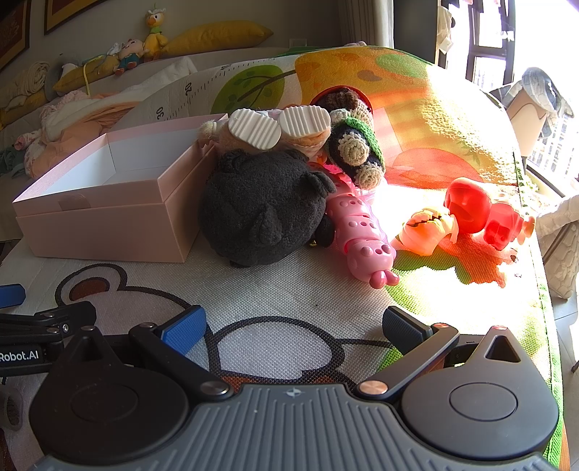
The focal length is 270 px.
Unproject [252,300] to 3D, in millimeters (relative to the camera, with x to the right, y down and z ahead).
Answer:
(-27, 35, 166)

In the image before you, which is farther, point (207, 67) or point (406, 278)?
point (207, 67)

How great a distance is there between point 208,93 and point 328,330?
494 mm

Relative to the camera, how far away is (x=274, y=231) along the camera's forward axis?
147 mm

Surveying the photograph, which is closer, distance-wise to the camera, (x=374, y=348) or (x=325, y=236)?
(x=374, y=348)

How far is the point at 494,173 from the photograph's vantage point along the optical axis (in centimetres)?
24.6

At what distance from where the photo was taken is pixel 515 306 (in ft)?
0.487

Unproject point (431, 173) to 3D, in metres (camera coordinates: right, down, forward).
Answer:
(0.158, -0.083, 0.275)

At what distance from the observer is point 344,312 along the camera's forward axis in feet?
0.521

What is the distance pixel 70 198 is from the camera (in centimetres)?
14.7

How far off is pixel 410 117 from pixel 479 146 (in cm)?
9.7

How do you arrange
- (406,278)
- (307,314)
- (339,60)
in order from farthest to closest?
(339,60)
(406,278)
(307,314)

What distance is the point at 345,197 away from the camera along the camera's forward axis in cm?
20.1

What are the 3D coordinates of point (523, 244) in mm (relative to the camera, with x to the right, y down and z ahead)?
(220, 0, 189)

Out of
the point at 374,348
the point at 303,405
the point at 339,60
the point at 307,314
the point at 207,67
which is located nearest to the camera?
the point at 303,405

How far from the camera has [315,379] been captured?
125mm

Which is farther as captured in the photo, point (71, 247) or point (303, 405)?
point (71, 247)

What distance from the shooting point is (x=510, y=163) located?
242 mm

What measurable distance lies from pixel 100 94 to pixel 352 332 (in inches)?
51.67

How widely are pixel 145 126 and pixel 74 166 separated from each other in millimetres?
109

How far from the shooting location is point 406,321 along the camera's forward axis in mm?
107

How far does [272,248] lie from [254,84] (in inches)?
14.53

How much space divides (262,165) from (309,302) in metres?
0.088
